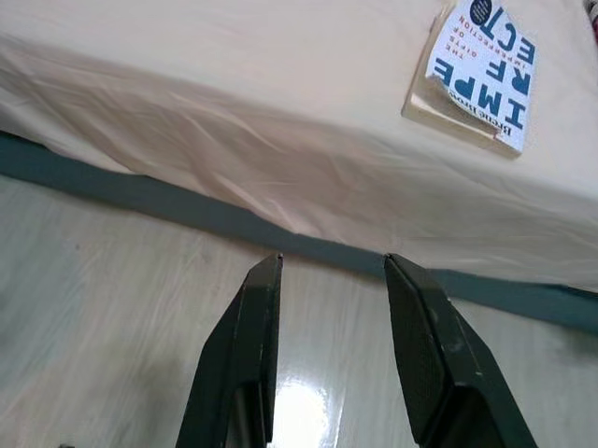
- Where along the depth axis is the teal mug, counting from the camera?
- I don't see a teal mug.
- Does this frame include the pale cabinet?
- no
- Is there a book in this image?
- yes
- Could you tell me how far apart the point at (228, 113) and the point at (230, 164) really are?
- 3.3 inches
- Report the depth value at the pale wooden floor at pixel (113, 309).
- 27.8 inches
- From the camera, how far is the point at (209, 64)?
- 18.1 inches
